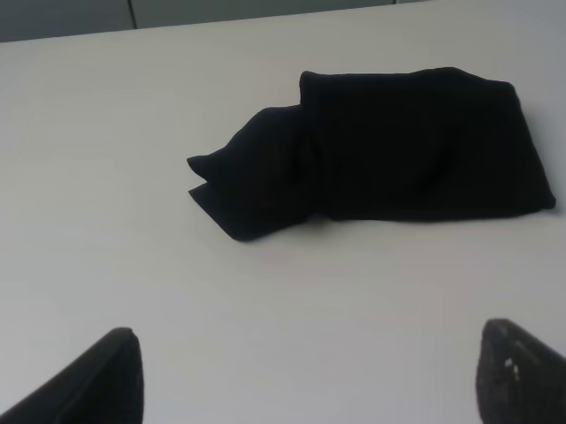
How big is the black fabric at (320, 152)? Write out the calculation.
Real size: about 31.4 cm
Endpoints: (189, 164), (529, 133)
Size in the image = sqrt((529 - 189)^2 + (164 - 133)^2) = 341 px
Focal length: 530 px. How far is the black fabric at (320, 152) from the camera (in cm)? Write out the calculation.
Distance from the camera = focal length * real size / size in the image = 530 * 31.4 / 341 = 48.8 cm
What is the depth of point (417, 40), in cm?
63.8
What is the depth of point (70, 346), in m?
0.400
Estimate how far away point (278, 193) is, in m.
0.450
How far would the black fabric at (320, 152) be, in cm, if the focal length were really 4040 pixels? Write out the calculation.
Distance from the camera = focal length * real size / size in the image = 4040 * 31.4 / 341 = 372.0 cm
